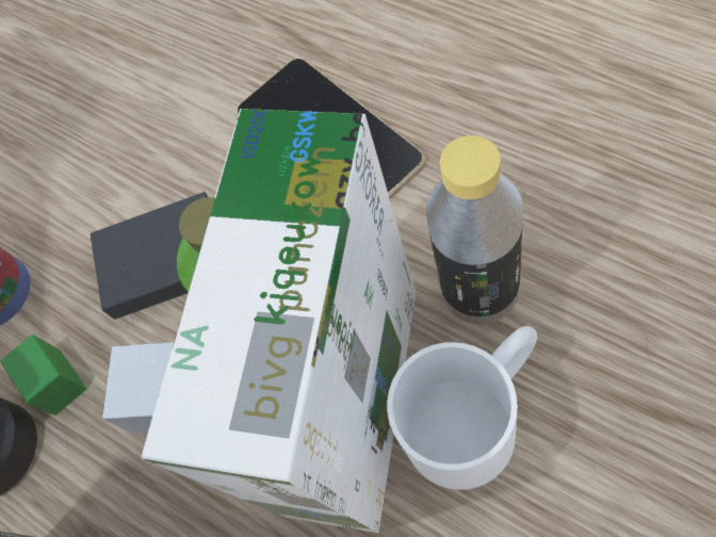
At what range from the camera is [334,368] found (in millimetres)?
323

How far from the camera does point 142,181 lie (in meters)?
0.613

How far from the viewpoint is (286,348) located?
296 mm

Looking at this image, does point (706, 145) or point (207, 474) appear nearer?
point (207, 474)

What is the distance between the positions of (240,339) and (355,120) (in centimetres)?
11.2

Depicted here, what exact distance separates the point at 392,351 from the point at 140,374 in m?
0.167

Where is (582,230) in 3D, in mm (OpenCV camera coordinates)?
(159, -27, 525)

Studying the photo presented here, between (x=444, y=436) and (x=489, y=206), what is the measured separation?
0.169m

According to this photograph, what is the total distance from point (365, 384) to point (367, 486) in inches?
2.64

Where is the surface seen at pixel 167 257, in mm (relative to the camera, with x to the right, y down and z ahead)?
(-141, -8, 553)

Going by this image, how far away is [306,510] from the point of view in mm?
395

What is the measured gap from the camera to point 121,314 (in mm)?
560

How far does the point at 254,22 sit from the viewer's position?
26.11 inches

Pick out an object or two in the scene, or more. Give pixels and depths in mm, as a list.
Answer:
- box (291, 326): 300 mm
- bottle (475, 232): 397 mm
- mug (459, 409): 484 mm
- block (43, 375): 512 mm

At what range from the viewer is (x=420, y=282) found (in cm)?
53.1

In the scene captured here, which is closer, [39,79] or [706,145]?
[706,145]

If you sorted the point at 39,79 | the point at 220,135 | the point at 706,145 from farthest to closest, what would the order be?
1. the point at 39,79
2. the point at 220,135
3. the point at 706,145

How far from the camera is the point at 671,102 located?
1.817ft
